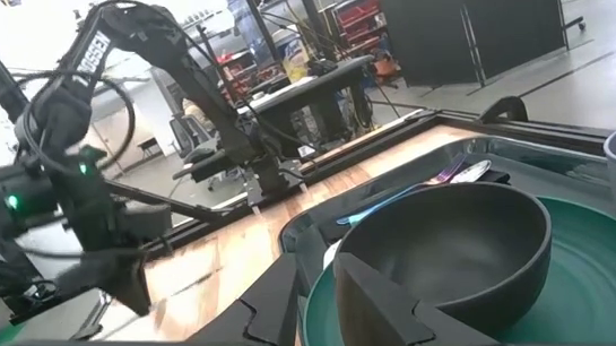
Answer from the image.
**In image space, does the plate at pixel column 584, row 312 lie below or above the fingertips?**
below

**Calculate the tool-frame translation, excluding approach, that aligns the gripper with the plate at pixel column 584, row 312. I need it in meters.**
right: 0.197 meters, down: 0.101 meters

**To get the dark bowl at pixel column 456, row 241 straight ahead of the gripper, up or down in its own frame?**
down

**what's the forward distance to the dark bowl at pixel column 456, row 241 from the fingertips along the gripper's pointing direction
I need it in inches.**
7.7 inches

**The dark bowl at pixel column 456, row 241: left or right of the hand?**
right

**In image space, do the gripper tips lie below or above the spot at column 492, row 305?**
above

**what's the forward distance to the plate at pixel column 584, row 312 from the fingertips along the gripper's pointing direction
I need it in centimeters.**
11.1 centimeters

